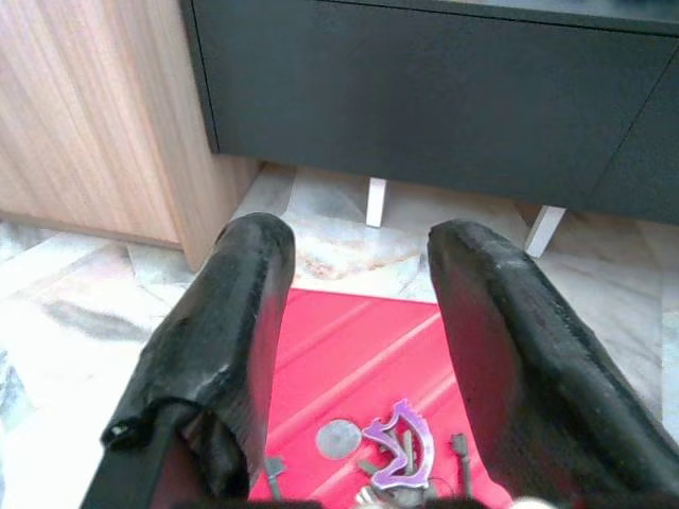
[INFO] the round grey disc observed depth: 29.6 centimetres.
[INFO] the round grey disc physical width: 3.0 centimetres.
